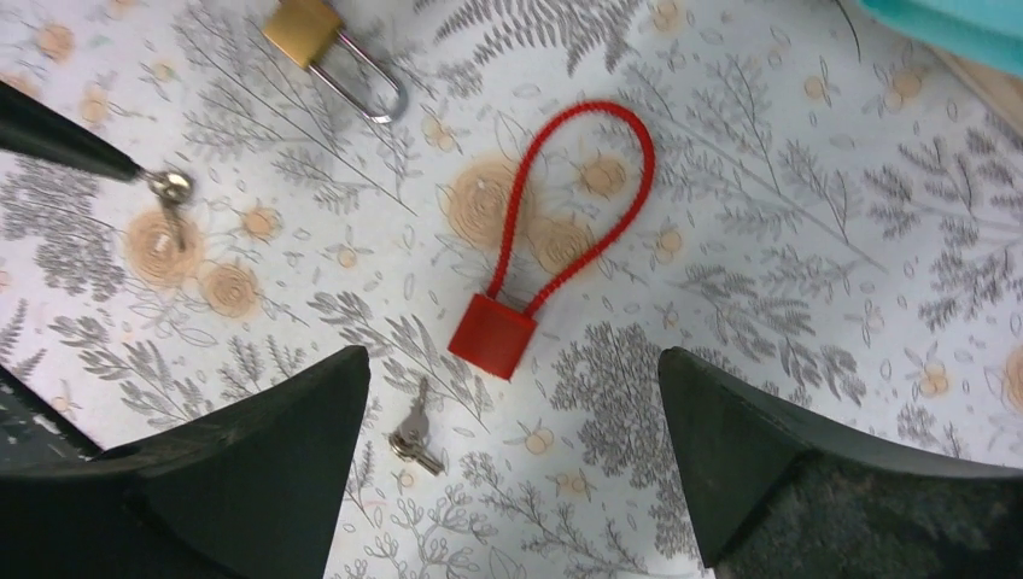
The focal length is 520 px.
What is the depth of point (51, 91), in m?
0.265
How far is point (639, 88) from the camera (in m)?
0.248
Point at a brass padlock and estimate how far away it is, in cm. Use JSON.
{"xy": [303, 29], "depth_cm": 24.1}
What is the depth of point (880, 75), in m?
0.241
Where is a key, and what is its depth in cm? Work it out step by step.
Position in the image: (407, 446)
Opposite edges: (388, 438), (442, 465)
Span in the image = sqrt((442 - 388)**2 + (465 - 438)**2) = 60 px
True span ~ 3.1 cm
Distance from the camera = focal length * true span / span in the image = 520 * 3.1 / 60 = 26.9 cm
